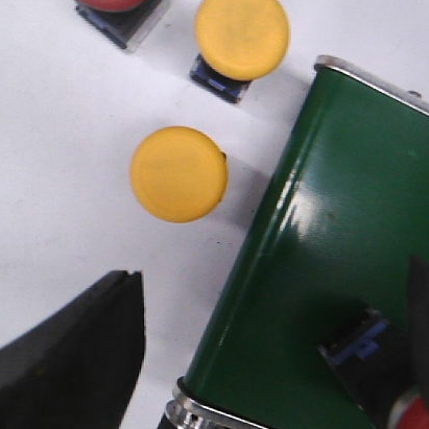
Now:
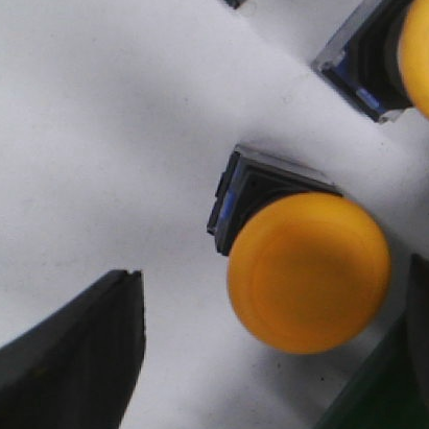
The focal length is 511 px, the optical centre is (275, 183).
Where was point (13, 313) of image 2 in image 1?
[21, 283]
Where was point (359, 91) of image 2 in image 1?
[209, 81]
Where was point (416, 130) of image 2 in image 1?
[271, 106]
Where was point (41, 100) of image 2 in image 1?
[18, 134]
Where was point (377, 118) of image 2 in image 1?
[234, 100]
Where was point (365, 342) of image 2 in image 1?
hidden
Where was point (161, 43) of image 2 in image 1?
[88, 83]
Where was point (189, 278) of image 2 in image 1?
[138, 237]
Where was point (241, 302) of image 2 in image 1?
[137, 195]
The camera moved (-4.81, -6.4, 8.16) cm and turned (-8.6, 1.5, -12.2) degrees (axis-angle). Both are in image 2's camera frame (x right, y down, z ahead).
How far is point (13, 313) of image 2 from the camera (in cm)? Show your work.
In image 1: (21, 283)
Lens distortion: small
Without the rotation = (21, 283) rotated by (8.6, -1.5, 12.2) degrees = (-1, 149)
Disparity in y = 149 - 313 = -164 px
Pixels from centre = 149 - 183 = -34 px
Depth = (focal length * move down - pixels from centre * move ahead) / disparity = (511 * (-6.4) - (-34) * 8.16) / (-164) = (-3270.4 - (-277.44)) / (-164) = -2992.96 / (-164) = 18.2 cm
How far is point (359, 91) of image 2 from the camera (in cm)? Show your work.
In image 1: (209, 81)
Lens distortion: small
Without the rotation = (209, 81) rotated by (8.6, -1.5, 12.2) degrees = (225, -16)
Disparity in x = 225 - 359 = -134 px
Pixels from centre = 225 - 275 = -50 px
Depth = (focal length * move right - pixels from centre * move ahead) / disparity = (511 * (-4.81) - (-50) * 8.16) / (-134) = (-2457.91 - (-408)) / (-134) = -2049.91 / (-134) = 15.3 cm
